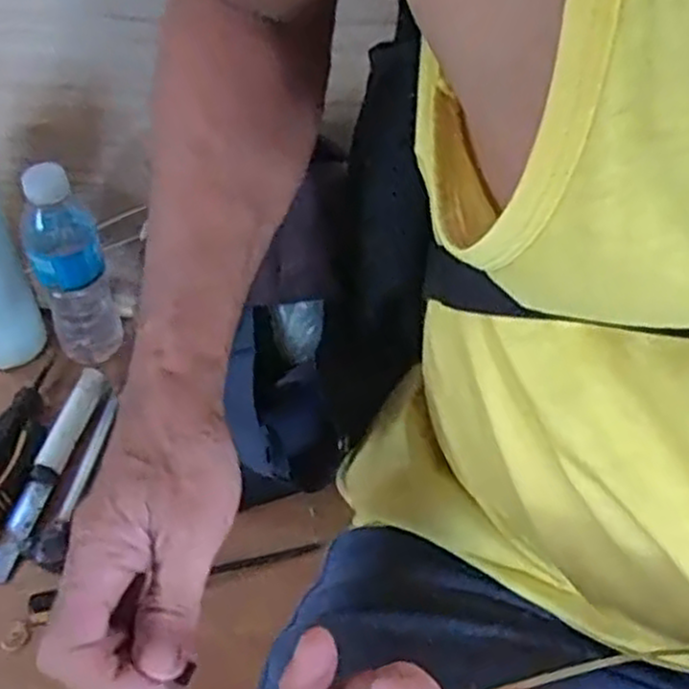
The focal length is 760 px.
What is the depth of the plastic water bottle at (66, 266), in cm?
59.6
